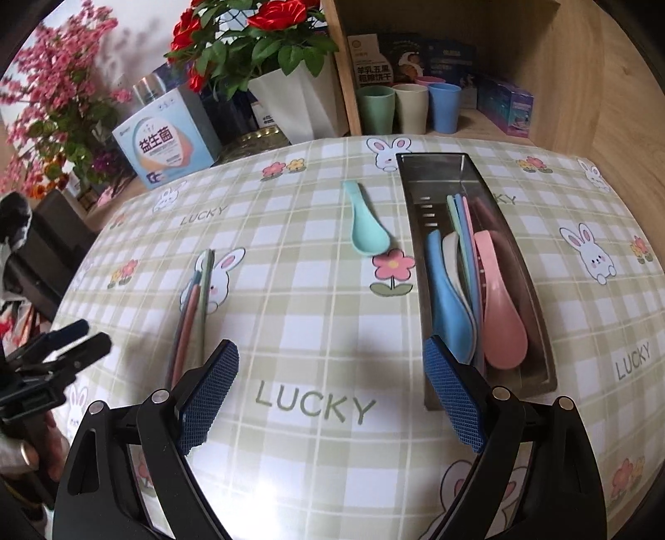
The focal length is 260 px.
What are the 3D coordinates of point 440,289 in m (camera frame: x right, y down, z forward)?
(0.090, 0.011, 0.191)

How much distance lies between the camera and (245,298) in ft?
0.82

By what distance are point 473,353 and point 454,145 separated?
14.09 inches

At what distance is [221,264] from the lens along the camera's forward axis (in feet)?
0.94

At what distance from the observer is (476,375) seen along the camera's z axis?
0.08 m

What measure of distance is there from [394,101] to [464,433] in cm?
49.0

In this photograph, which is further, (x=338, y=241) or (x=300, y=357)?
(x=338, y=241)

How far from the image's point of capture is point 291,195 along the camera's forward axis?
0.34 metres

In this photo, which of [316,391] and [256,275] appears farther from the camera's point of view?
[256,275]

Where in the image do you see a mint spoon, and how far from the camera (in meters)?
[366, 229], 0.258 meters

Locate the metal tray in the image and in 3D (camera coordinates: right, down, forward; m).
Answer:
(415, 249), at (0.070, -0.021, 0.197)

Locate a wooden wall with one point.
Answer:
(602, 83)

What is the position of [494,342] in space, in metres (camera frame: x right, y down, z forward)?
(0.124, 0.050, 0.157)

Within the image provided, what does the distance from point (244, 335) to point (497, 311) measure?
0.720 ft

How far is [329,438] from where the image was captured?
157mm

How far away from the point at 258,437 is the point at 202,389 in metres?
0.12

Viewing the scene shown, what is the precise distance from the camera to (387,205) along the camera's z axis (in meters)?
0.29

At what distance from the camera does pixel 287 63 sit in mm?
257

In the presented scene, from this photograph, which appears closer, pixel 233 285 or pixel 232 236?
pixel 233 285

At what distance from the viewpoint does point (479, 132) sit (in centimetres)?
42.8
